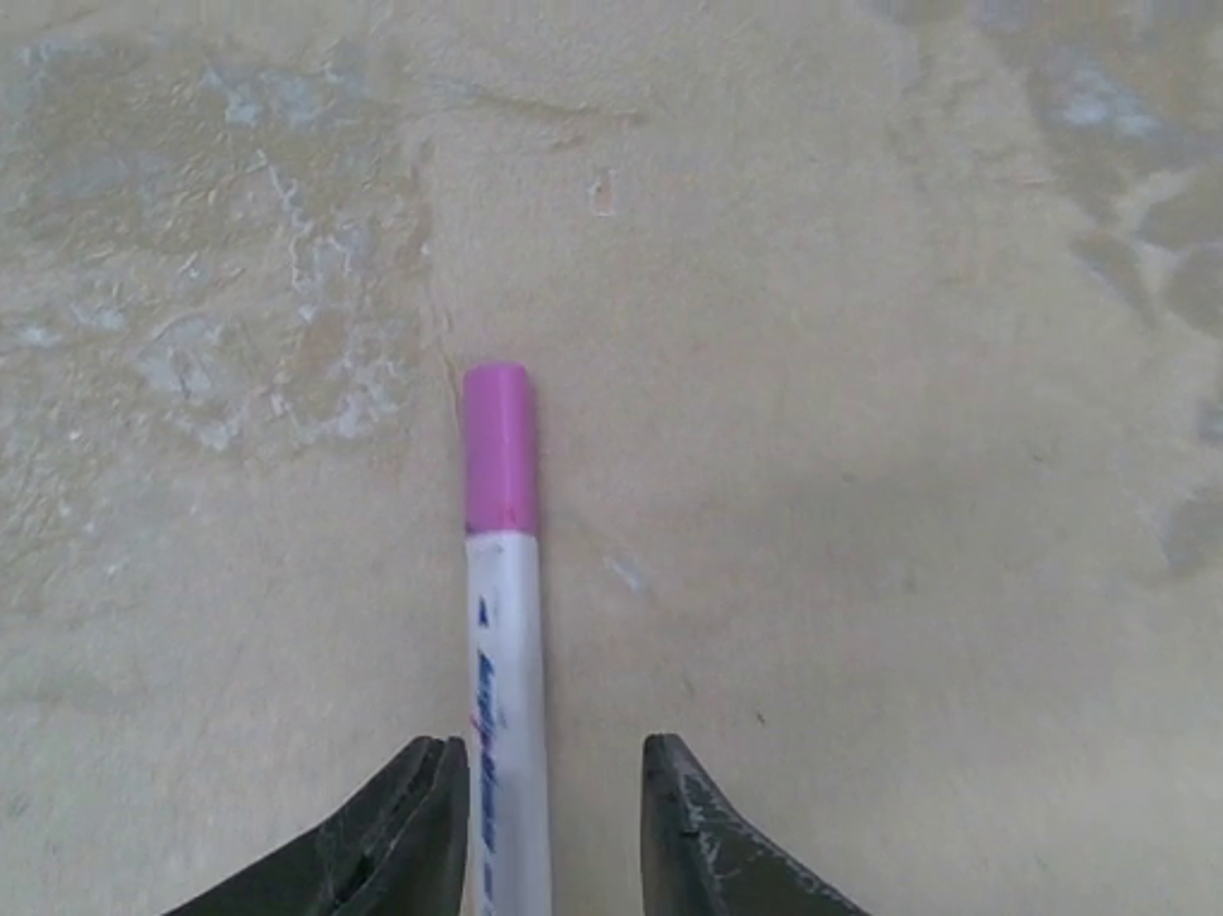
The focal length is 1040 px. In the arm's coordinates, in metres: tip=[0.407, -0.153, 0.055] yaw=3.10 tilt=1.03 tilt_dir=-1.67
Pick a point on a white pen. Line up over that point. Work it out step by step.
White pen: at (504, 593)
Where the gripper would land: (546, 756)
Error right in the picture ~ -0.007 m
Error up in the picture ~ 0.028 m
Picture right, in the arm's axes = (cos(yaw), sin(yaw)) = (cos(3.10), sin(3.10)) = (-0.999, 0.042)
Picture up, in the arm's axes = (-sin(yaw), cos(yaw)) = (-0.042, -0.999)
Move = error right * picture right + error up * picture up = -0.007 * (-0.999, 0.042) + 0.028 * (-0.042, -0.999) = (0.006, -0.028) m
New position = tip + move = (0.407, -0.153) + (0.006, -0.028) = (0.413, -0.181) m
Distance to move = sqrt(0.006**2 + (-0.028)**2) = 0.029 m
Lined up to begin with (within 0.02 m)? 0.029 >= 0.02, so no
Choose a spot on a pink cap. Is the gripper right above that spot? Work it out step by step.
Pink cap: at (497, 382)
Where the gripper would land: (546, 756)
Error right in the picture ~ -0.010 m
Error up in the picture ~ 0.066 m
Picture right, in the arm's axes = (cos(yaw), sin(yaw)) = (cos(3.10), sin(3.10)) = (-0.999, 0.042)
Picture up, in the arm's axes = (-sin(yaw), cos(yaw)) = (-0.042, -0.999)
Move = error right * picture right + error up * picture up = -0.010 * (-0.999, 0.042) + 0.066 * (-0.042, -0.999) = (0.007, -0.066) m
New position = tip + move = (0.407, -0.153) + (0.007, -0.066) = (0.414, -0.219) m
Distance to move = sqrt(0.007**2 + (-0.066)**2) = 0.066 m
Lined up (within 0.02 m)? 0.066 >= 0.02, so no
